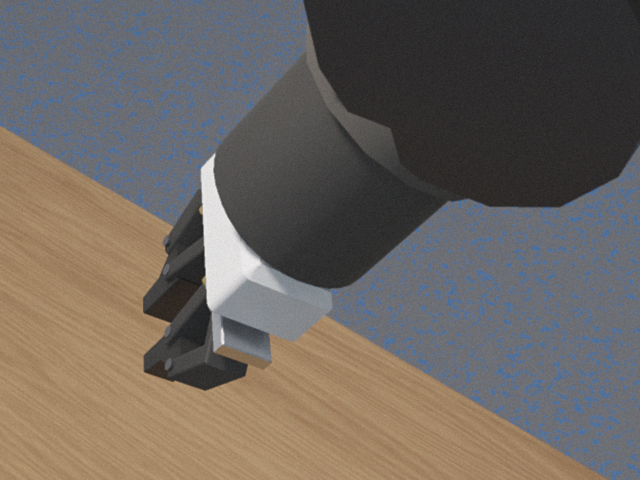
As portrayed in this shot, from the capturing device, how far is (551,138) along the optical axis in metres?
0.350

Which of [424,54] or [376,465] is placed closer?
[424,54]

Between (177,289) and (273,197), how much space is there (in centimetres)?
9.9

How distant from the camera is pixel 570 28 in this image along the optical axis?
324 millimetres

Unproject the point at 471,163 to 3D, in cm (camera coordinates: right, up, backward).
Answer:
(4.4, 2.2, -37.2)

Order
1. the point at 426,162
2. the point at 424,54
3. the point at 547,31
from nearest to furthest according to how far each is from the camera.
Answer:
the point at 547,31 → the point at 424,54 → the point at 426,162

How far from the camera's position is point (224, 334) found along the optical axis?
44.3cm

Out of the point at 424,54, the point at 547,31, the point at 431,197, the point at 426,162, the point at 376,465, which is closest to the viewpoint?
the point at 547,31

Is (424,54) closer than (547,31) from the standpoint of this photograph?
No

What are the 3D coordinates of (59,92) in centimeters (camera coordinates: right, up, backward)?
(-49.2, 27.9, -241.7)

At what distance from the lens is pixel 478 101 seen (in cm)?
35.6

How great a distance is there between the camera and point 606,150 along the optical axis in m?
0.342

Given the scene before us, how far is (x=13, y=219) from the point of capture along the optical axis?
1000 millimetres

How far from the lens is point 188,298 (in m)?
0.505

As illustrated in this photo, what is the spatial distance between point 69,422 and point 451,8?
586mm

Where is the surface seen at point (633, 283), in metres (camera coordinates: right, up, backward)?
(0.500, -0.069, -2.040)

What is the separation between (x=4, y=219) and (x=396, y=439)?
367mm

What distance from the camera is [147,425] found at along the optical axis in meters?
0.855

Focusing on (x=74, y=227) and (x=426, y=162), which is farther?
(x=74, y=227)

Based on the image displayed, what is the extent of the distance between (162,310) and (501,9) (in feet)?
0.741

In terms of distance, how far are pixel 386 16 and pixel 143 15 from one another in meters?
2.303

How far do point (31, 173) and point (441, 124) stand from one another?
72.2 centimetres

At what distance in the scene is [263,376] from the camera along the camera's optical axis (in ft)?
2.899
